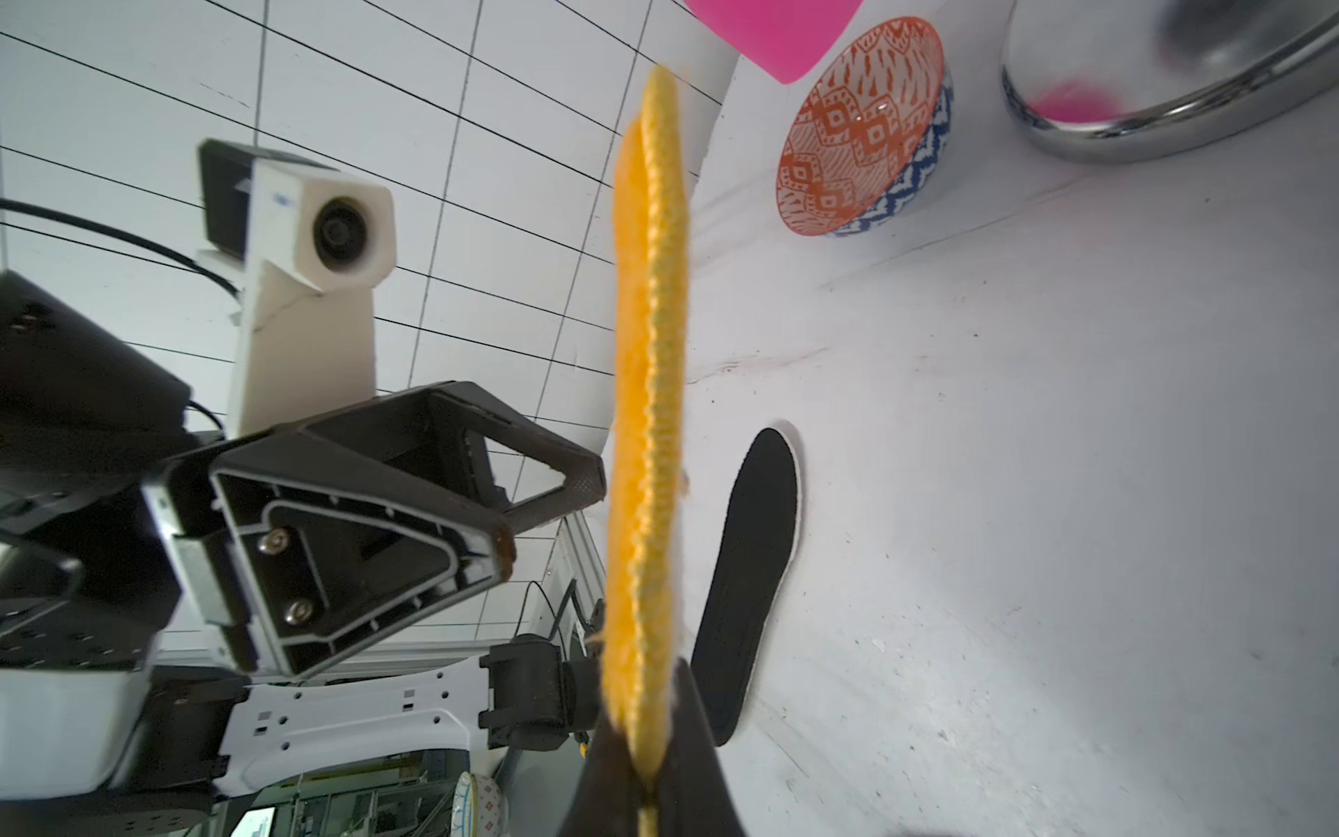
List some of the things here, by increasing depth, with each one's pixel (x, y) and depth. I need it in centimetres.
orange patterned bowl: [873, 127], 30.1 cm
black shoe insole: [757, 544], 37.2 cm

